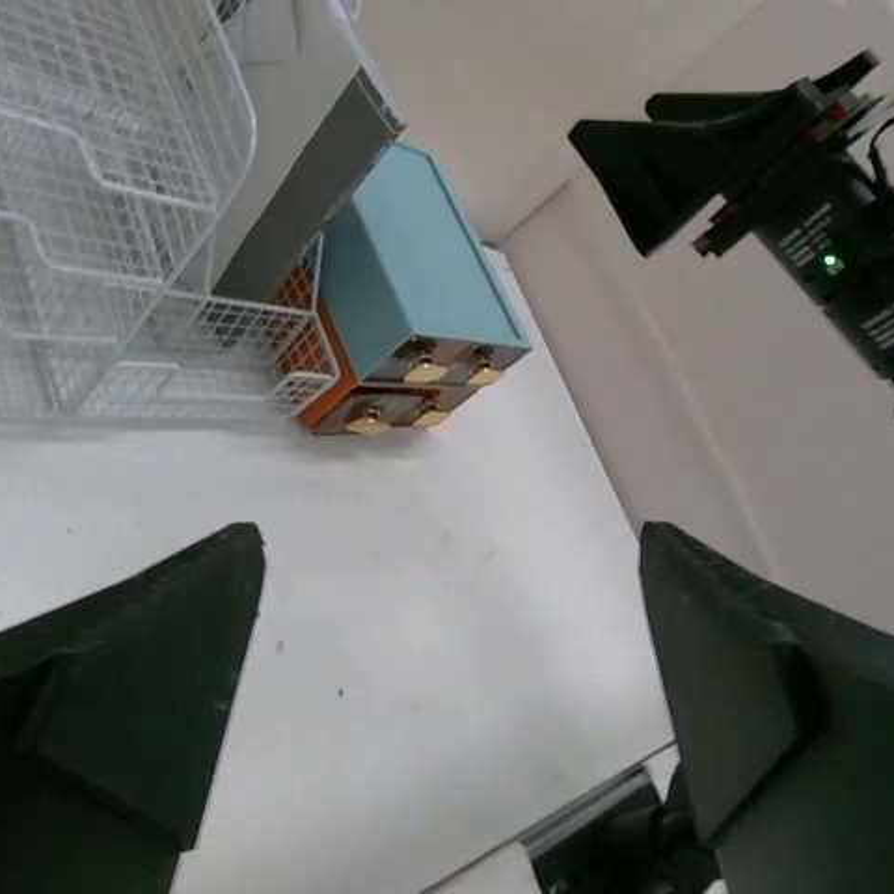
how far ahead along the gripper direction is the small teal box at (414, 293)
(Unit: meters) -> Close to 0.375 meters.
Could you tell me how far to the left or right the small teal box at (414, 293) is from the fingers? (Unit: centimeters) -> Should be 4.0 centimeters left.
